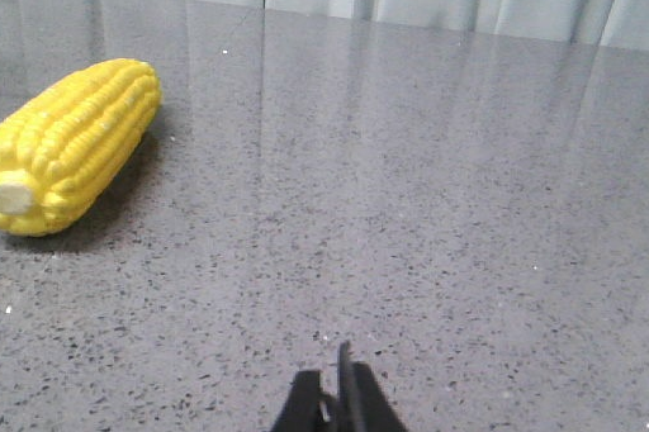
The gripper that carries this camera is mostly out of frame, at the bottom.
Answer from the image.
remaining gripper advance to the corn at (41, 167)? approximately 14.5 centimetres
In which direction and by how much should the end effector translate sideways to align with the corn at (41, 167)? left 11.6 centimetres
